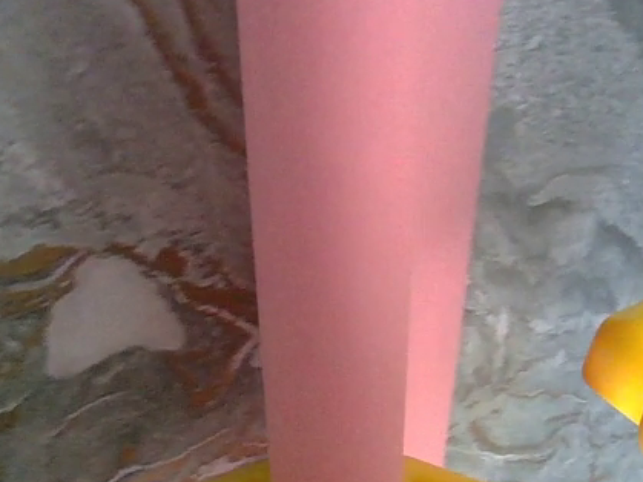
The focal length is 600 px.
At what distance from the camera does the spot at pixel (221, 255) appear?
10cm
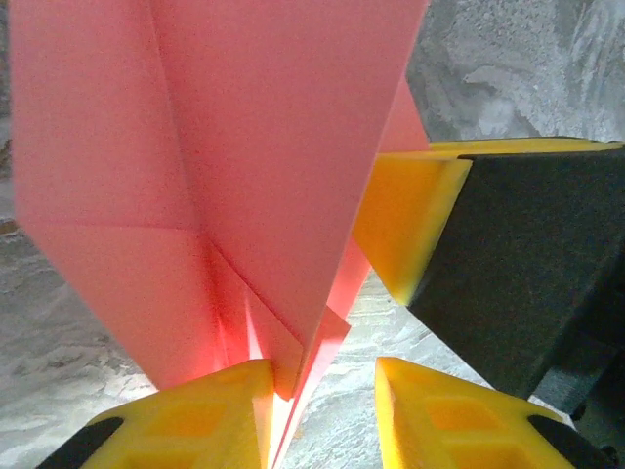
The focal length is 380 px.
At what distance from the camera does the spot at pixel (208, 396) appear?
7cm
